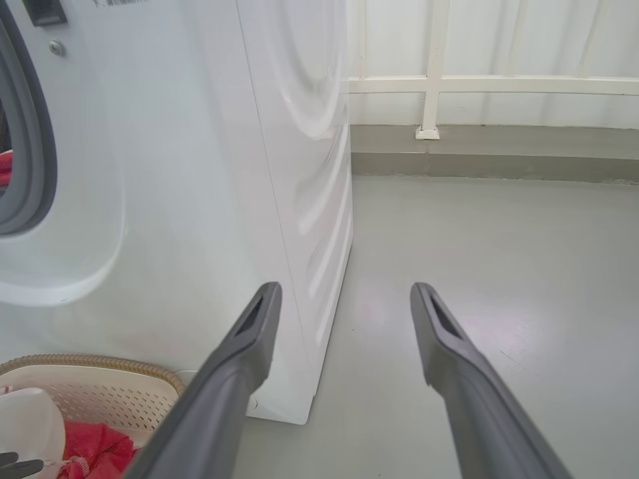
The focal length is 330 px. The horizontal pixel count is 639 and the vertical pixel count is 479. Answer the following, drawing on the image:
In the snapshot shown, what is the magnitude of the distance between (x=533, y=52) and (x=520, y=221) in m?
0.549

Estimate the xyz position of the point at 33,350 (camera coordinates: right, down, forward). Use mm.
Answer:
(-393, 153, 439)

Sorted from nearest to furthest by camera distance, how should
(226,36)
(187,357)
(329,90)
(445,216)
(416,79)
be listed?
(226,36)
(187,357)
(329,90)
(445,216)
(416,79)

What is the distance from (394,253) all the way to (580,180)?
2.162 ft

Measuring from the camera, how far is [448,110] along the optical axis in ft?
3.770

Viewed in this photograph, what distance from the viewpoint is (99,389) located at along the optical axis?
0.414 meters

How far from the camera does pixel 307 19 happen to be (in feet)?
1.056

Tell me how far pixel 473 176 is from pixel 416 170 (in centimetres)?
17.6

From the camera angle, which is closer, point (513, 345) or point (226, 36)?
point (226, 36)

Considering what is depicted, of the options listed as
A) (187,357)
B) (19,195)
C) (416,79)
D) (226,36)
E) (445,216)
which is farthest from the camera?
(416,79)

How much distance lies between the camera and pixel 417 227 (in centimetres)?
82.1

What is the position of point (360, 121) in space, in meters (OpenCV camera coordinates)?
(0.146, -0.427, 1.212)

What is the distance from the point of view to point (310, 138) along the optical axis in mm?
363

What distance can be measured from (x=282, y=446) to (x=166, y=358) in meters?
0.199

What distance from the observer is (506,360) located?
492 mm

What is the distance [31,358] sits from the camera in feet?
1.320

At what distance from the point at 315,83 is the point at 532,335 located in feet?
1.714

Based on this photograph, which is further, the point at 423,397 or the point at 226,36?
the point at 423,397

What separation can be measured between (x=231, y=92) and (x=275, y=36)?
0.286 ft

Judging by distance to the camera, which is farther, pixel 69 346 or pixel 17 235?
pixel 69 346

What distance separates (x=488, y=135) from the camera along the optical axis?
107.4 centimetres

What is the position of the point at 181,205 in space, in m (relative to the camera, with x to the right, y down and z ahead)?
(-0.094, -0.022, 0.226)

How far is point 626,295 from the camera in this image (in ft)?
1.876
